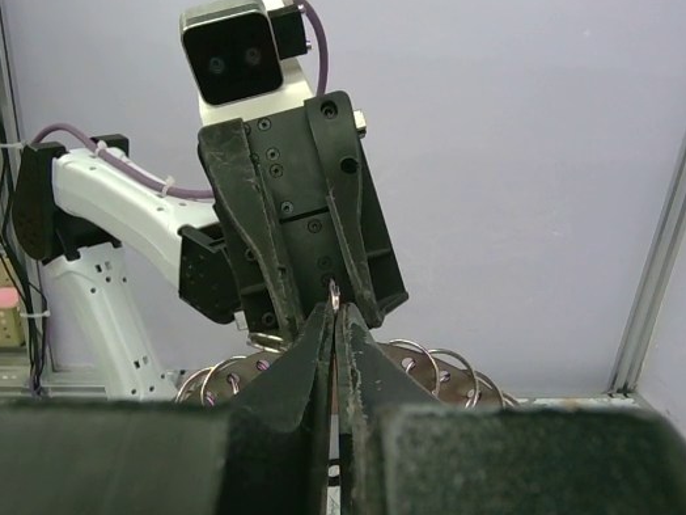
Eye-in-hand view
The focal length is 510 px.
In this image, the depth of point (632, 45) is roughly 29.1 in.
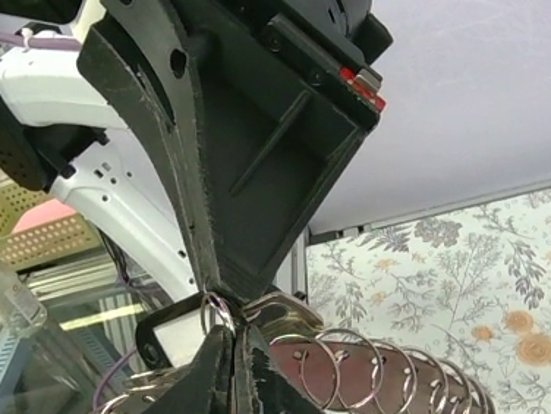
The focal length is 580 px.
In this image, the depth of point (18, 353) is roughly 33.3 in.
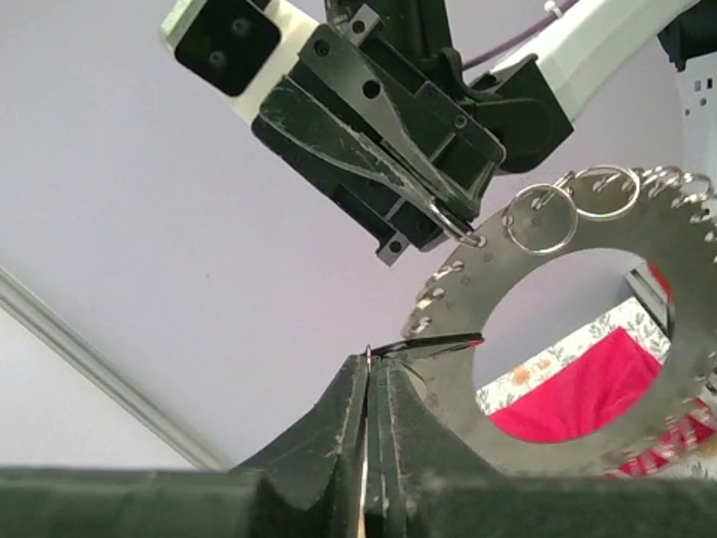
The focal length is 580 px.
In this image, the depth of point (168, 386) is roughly 37.3 in.
